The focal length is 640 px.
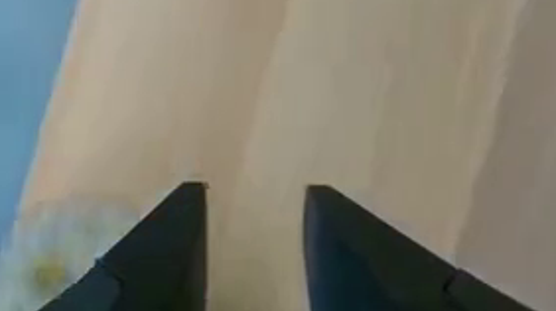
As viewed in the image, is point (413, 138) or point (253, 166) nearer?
point (253, 166)

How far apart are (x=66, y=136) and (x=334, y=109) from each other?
13.4 cm

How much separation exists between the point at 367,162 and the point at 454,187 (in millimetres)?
68

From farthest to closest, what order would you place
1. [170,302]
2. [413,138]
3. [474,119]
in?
1. [474,119]
2. [413,138]
3. [170,302]

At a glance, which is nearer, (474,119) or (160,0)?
(160,0)

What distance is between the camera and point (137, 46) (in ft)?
0.987

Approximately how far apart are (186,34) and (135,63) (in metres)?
0.030

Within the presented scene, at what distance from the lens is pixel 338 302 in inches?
3.54

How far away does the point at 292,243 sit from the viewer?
10.56 inches

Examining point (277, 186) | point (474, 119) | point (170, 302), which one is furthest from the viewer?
point (474, 119)

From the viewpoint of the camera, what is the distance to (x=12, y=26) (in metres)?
1.520

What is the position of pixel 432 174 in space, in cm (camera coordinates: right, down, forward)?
(7.5, 0.9, 32.4)

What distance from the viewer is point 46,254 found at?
30.9 centimetres

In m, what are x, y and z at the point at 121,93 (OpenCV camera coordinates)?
(-0.076, -0.030, 0.302)

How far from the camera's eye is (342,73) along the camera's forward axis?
0.289 meters

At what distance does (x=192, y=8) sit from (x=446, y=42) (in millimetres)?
127

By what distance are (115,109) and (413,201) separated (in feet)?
0.490

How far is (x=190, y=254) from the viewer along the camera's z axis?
0.080 metres

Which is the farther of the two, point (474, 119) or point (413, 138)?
point (474, 119)

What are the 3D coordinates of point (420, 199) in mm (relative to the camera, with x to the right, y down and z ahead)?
(67, 21, 319)

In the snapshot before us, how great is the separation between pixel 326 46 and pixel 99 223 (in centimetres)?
13.5

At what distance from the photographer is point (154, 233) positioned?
0.270 feet

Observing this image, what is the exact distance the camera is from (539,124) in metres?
0.375
